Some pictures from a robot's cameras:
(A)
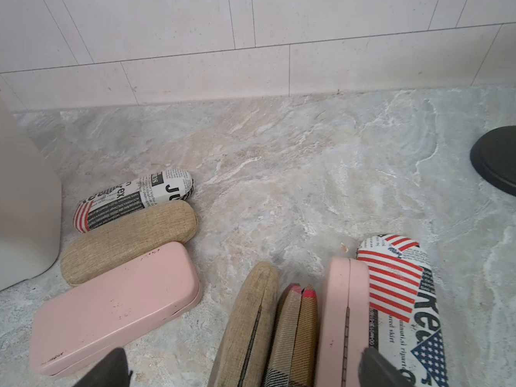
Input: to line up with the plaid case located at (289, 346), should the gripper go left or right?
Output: right
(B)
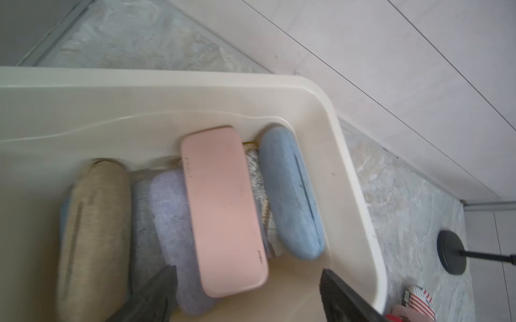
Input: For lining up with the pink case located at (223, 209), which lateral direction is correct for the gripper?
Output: left
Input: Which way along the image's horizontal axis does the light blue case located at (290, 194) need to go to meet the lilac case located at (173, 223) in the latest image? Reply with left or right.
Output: left
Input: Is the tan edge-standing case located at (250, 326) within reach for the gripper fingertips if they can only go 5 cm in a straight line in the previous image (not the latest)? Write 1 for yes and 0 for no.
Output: 0
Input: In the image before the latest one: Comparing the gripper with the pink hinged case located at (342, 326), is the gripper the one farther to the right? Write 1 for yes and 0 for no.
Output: 0
